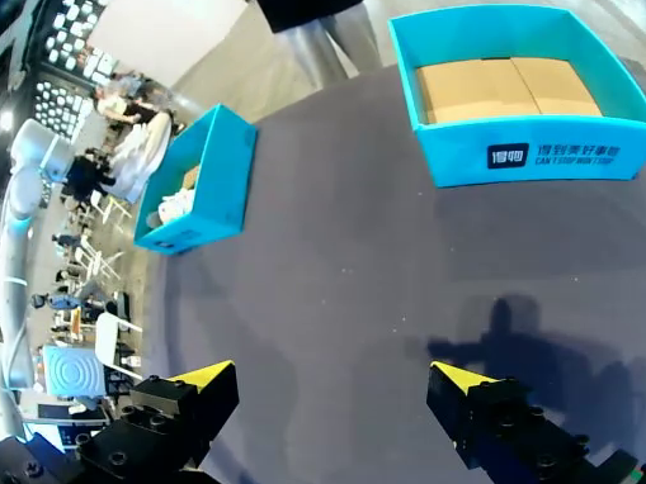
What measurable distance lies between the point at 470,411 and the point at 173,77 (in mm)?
6691

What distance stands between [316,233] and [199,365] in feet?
1.450

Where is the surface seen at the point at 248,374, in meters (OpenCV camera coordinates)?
(-0.153, 0.260, 0.471)

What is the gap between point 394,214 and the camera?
0.402 m

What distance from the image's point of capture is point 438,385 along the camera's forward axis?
3.62 inches

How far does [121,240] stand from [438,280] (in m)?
4.806

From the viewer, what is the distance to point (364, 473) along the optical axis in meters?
0.301

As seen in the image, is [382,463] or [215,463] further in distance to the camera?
[215,463]

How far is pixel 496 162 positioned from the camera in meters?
0.282

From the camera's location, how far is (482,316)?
0.965 ft

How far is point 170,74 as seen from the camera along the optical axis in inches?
168.97

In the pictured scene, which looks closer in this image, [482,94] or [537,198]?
[537,198]

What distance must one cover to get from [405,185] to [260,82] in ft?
8.853

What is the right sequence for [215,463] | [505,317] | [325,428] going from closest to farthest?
[505,317], [325,428], [215,463]

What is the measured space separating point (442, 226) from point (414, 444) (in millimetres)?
322

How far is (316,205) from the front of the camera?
1.594 feet

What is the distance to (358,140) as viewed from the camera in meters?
0.479

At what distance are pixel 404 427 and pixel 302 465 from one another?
21.6 cm

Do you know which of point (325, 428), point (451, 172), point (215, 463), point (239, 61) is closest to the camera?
point (451, 172)

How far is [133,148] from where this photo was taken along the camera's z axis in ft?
1.644

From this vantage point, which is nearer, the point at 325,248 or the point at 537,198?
the point at 537,198

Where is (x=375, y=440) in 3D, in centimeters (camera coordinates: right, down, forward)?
(7.6, 29.6, 31.4)

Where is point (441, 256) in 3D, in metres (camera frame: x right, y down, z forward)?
(0.164, 0.018, 0.347)
